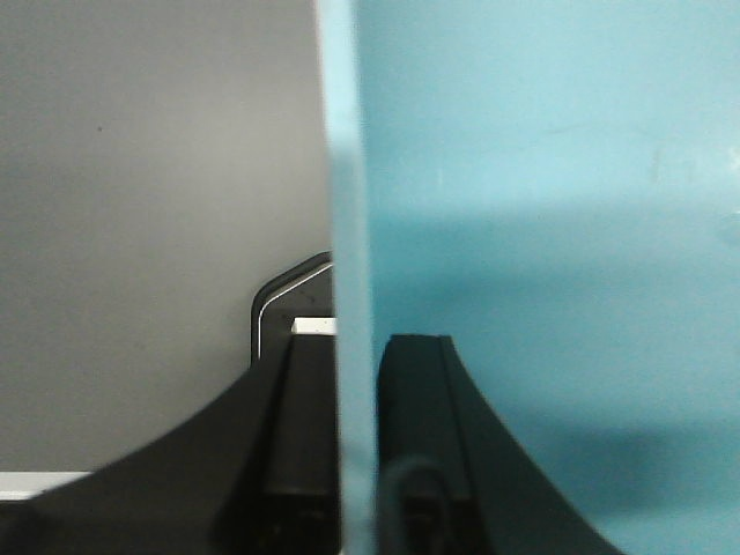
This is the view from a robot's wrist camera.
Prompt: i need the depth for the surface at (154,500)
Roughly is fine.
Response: About 6 centimeters.

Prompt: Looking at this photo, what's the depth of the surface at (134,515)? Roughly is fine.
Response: About 6 centimeters.

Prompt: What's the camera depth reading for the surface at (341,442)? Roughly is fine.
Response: About 8 centimeters.

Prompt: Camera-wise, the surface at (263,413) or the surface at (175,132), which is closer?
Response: The surface at (263,413).

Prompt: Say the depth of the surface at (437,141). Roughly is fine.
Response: About 17 centimeters.

